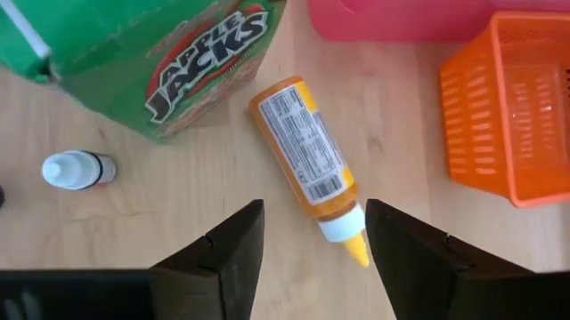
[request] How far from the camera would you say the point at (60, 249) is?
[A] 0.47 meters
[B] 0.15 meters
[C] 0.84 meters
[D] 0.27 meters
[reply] [B] 0.15 meters
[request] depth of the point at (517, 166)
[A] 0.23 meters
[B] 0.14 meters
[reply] [A] 0.23 meters
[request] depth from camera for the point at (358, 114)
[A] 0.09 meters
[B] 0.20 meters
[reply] [B] 0.20 meters
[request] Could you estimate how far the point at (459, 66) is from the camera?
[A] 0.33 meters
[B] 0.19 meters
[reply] [B] 0.19 meters
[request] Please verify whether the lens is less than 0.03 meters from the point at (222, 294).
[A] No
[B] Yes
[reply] [A] No
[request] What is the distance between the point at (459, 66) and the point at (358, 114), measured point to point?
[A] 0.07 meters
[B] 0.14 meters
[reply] [A] 0.07 meters
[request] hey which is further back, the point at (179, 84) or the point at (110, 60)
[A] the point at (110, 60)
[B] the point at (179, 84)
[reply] [B] the point at (179, 84)
